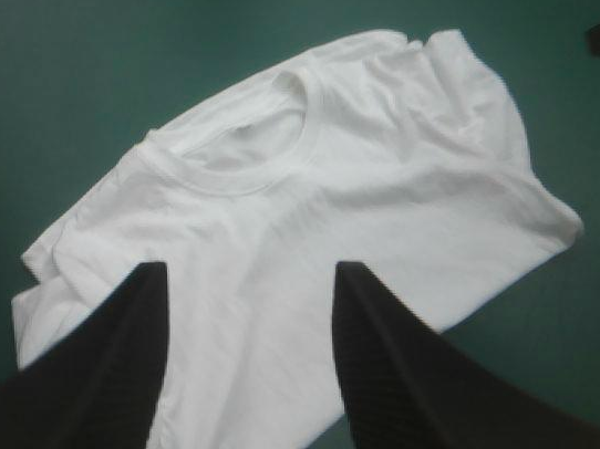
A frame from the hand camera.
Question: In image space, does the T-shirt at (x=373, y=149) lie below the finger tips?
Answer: No.

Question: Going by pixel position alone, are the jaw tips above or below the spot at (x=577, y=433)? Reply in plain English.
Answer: In the picture, the jaw tips are above the spot at (x=577, y=433).

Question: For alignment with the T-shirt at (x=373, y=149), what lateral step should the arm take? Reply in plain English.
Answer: The sideways correction needed to align the end effector with the T-shirt at (x=373, y=149) is 4.9in right.

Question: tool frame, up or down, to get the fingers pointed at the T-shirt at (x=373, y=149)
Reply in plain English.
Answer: To aim directly at the T-shirt at (x=373, y=149), the end effector must shift, in its own frame, down.

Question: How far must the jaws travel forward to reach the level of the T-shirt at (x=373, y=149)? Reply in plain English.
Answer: The axial distance from the jaws to the T-shirt at (x=373, y=149) is 16.0in.

